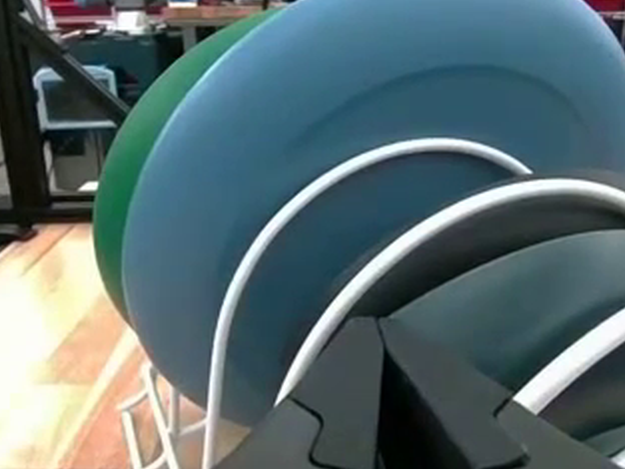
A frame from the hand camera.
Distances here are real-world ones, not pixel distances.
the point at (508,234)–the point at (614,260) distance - 3 centimeters
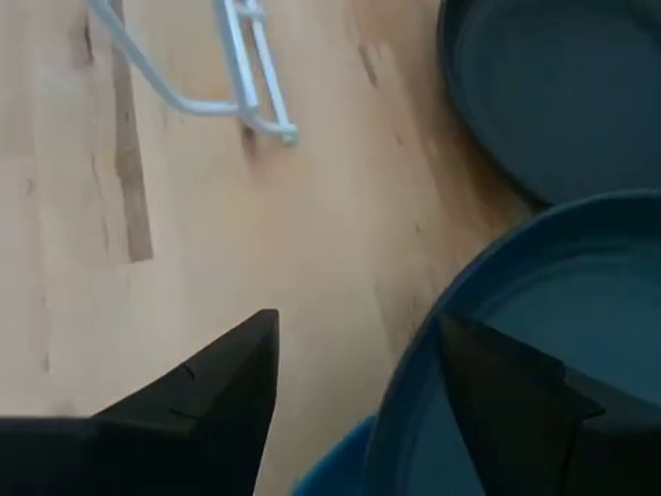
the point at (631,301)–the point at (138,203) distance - 21 centimeters
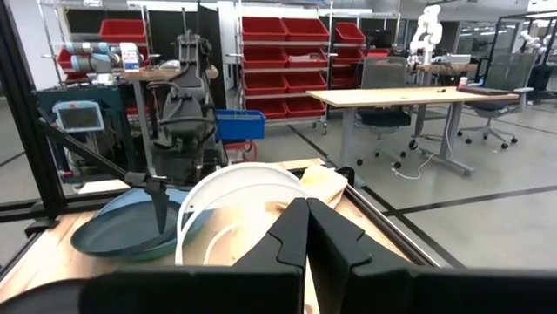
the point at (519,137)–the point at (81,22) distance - 624 centimeters
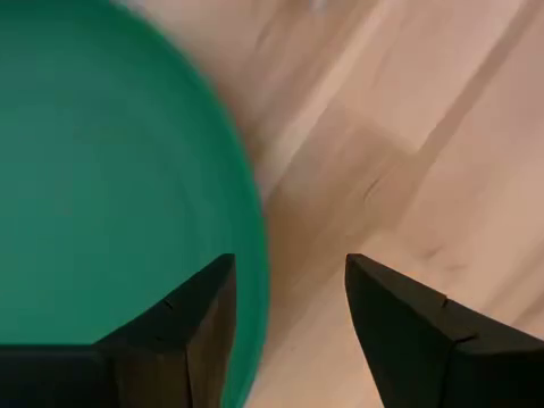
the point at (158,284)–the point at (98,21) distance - 13 centimeters
